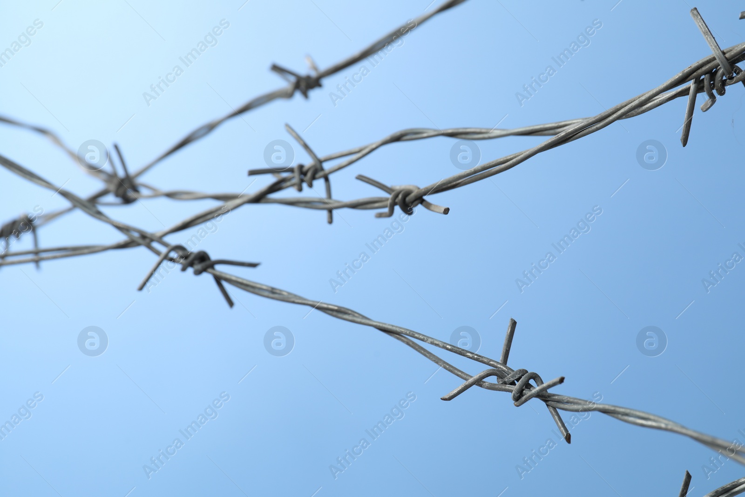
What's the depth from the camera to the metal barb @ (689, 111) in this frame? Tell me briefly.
0.222 m.

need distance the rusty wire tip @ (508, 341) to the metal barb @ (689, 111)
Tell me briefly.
My estimate is 0.075 m.

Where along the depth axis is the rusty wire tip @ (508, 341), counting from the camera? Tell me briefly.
The depth is 0.241 m.

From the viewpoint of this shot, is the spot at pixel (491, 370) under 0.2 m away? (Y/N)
N

